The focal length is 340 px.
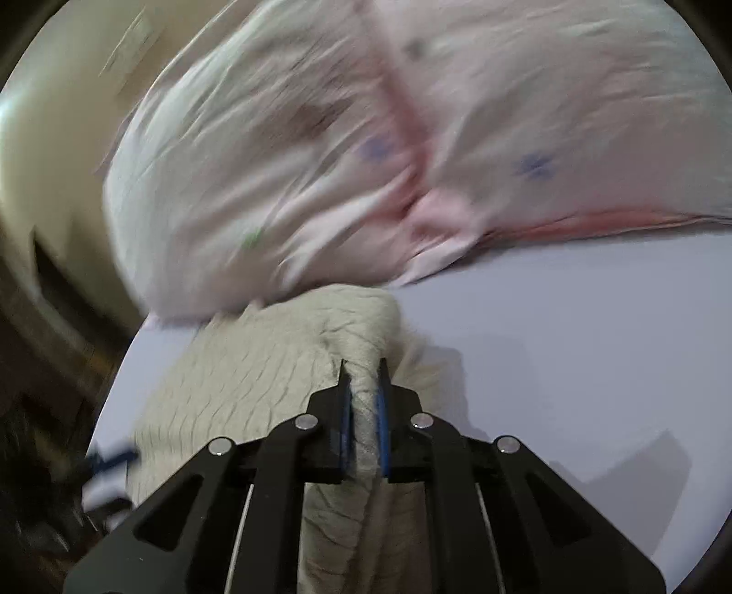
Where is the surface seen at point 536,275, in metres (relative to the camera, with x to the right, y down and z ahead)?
(0.116, -0.027, 0.204)

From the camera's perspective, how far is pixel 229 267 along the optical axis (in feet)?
0.881

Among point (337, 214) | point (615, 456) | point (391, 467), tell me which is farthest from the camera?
point (337, 214)

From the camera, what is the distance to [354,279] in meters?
0.255

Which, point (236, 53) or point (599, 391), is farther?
point (236, 53)

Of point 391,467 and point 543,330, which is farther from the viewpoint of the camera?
point 543,330

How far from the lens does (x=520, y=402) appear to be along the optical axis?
0.151 metres

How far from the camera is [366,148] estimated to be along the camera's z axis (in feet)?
0.747

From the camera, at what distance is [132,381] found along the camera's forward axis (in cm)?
34.3

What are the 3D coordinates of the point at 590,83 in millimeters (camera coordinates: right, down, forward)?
(137, -144, 126)

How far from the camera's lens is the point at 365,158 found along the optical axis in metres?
0.227

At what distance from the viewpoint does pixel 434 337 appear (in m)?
0.206

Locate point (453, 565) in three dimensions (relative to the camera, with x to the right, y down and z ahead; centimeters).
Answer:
(1.3, 3.9, 3.7)

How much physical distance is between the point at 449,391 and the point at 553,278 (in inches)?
4.24

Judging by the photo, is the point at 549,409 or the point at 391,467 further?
the point at 549,409

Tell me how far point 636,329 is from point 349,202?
8.60 inches

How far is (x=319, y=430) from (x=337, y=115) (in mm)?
245

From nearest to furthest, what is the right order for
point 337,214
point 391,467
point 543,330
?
point 391,467
point 543,330
point 337,214

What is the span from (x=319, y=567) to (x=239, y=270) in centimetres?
25.0

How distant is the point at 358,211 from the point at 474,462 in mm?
206

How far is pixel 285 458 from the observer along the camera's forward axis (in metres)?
0.061

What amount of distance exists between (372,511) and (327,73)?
0.294m

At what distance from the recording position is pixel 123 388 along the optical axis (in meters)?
0.345
